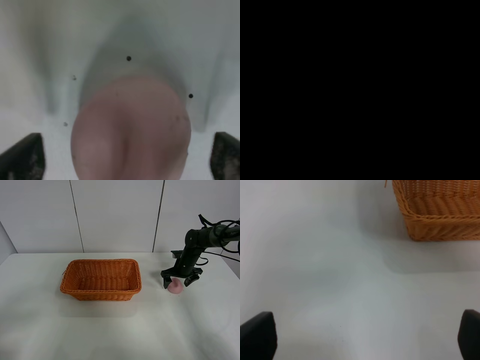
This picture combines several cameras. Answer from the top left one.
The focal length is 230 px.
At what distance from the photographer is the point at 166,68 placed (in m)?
0.122

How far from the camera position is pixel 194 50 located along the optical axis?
118 millimetres

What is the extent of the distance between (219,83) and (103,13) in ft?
0.237

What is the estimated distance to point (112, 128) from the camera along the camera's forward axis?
0.346 feet

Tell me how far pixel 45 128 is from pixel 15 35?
0.057m

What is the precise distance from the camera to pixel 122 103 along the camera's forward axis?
0.108 m

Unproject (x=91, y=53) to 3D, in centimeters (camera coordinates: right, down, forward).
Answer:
(-1.5, -2.0, 12.2)

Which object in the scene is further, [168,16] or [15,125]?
[15,125]

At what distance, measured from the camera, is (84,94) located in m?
0.131

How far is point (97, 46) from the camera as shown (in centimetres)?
12.1

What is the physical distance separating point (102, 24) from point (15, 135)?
0.089 metres

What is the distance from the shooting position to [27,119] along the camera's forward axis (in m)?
0.139

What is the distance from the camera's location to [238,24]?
0.112 metres

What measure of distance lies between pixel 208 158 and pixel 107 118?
0.077 meters

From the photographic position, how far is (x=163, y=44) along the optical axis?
0.118 m

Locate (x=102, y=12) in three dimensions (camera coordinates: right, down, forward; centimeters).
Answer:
(-0.8, -4.0, 11.4)

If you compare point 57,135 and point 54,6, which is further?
point 57,135

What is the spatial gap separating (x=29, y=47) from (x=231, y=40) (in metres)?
0.106

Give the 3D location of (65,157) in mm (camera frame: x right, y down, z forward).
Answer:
(-35, 43, 148)

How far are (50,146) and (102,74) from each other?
6.0 centimetres
